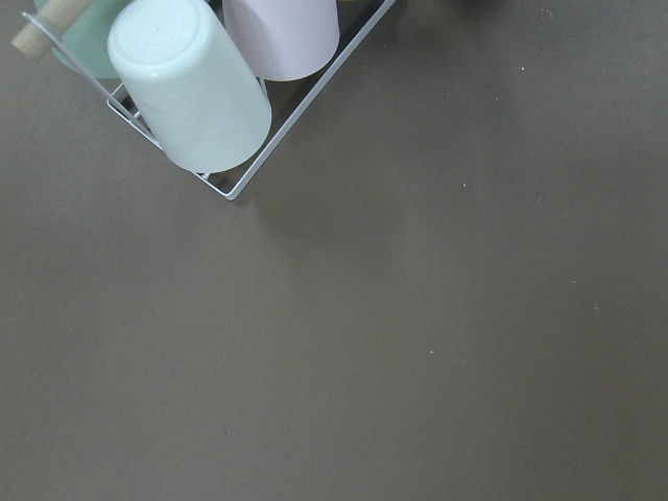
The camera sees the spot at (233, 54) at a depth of 26 cm.
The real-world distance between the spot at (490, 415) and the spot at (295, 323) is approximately 16 cm.
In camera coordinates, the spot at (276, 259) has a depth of 39 cm.
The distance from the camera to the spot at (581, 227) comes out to 38 cm.
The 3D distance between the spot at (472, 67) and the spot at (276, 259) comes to 23 cm.
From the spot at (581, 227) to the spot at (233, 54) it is 29 cm.
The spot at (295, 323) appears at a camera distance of 38 cm.
